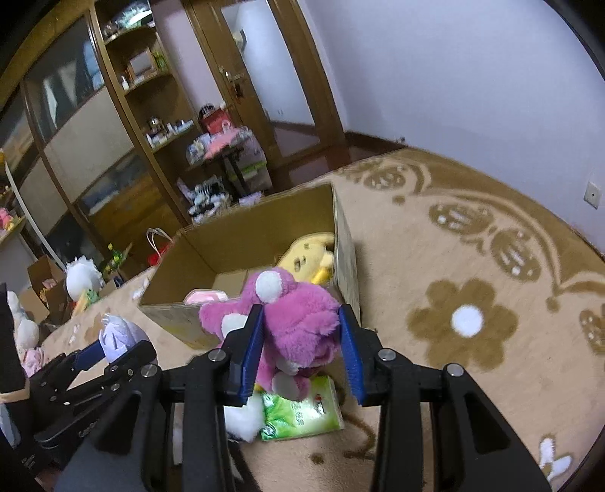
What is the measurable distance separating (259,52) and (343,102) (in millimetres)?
903

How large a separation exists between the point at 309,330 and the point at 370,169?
470 mm

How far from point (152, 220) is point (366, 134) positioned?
1.832 m

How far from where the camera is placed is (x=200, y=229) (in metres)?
0.317

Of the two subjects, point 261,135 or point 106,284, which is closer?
point 106,284

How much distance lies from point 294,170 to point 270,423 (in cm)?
194.2

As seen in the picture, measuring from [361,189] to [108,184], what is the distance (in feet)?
5.271

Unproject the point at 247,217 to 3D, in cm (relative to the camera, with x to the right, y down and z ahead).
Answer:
(-7.0, -4.3, 29.5)

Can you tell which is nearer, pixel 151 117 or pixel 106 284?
pixel 106 284

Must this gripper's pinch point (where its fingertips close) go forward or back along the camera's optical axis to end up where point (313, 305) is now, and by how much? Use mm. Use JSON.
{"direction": "back", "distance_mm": 20}

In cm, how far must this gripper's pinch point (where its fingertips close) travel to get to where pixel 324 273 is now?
14.2

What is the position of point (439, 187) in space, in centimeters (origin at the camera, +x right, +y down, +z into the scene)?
(25.8, -12.0, 37.3)

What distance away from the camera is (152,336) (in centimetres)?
33.8

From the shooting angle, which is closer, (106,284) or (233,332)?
(233,332)

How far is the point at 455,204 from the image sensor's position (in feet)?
1.057

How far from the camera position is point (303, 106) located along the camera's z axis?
181.1 centimetres

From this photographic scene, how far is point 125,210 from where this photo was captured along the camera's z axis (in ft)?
4.068

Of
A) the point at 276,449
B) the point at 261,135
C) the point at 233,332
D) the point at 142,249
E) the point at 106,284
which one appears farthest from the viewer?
the point at 261,135

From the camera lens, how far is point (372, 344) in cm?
8.4

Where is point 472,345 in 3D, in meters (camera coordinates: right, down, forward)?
(0.171, 0.095, 0.173)

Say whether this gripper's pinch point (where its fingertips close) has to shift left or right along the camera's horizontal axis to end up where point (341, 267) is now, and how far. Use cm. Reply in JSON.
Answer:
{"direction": "right", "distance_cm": 2.9}

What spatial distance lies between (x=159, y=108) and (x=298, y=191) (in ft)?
5.082

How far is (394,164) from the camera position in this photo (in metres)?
0.479

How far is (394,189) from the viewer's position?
0.399 meters

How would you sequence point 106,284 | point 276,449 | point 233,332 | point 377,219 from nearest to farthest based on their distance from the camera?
point 233,332, point 276,449, point 377,219, point 106,284

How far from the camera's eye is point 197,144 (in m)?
1.197

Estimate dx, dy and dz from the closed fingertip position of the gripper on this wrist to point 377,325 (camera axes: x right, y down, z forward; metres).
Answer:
(0.080, 0.044, 0.104)
